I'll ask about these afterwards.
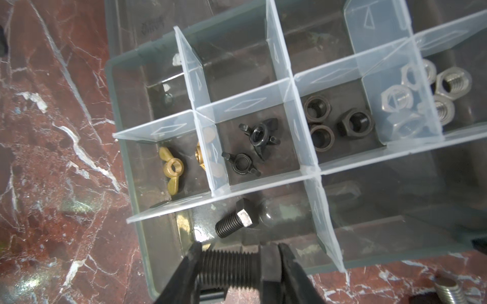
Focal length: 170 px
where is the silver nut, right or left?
right
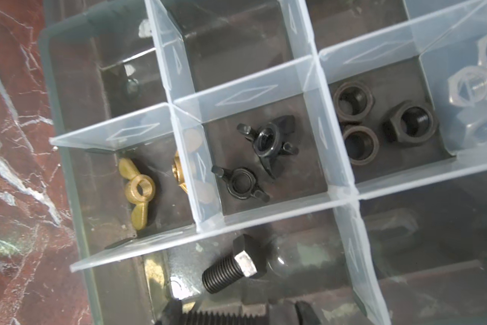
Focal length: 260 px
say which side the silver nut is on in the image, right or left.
right
